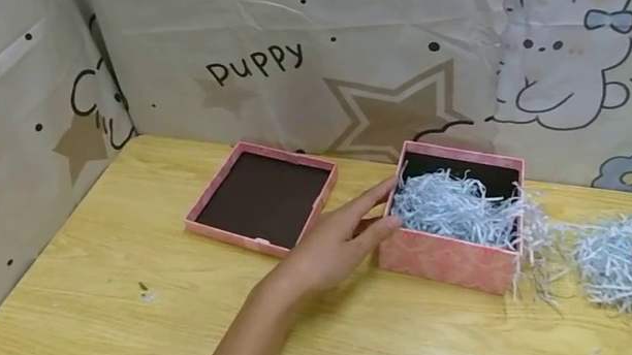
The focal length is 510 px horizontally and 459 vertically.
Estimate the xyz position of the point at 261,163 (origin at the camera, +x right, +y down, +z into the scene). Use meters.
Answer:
(-0.075, -0.022, 0.716)

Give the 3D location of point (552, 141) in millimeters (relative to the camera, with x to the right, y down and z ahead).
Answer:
(308, -52, 650)

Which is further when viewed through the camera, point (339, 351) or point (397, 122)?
point (397, 122)

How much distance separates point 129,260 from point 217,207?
0.124 m

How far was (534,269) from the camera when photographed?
0.597m

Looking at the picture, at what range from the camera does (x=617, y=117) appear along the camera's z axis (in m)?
0.609

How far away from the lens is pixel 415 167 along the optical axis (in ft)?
2.089

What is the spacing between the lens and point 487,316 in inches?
22.85

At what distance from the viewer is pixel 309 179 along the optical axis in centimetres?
70.4

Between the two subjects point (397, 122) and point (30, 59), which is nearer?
point (30, 59)

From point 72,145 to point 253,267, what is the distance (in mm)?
295

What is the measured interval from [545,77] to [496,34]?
92 millimetres

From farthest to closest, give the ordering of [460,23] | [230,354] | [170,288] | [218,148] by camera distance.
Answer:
[218,148]
[170,288]
[460,23]
[230,354]

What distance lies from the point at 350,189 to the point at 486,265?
0.726 feet

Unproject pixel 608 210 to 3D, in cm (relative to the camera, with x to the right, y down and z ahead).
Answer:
(37.4, 4.6, 64.8)

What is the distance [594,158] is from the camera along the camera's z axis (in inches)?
25.80

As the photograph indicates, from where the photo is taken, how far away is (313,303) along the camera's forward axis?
596 mm

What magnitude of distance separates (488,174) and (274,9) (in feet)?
1.094

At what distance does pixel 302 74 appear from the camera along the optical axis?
0.645 m

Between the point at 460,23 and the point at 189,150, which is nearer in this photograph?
the point at 460,23

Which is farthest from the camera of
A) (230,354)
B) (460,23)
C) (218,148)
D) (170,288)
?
(218,148)

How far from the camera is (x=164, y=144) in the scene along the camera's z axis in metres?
0.796

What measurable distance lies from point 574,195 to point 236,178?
17.87 inches
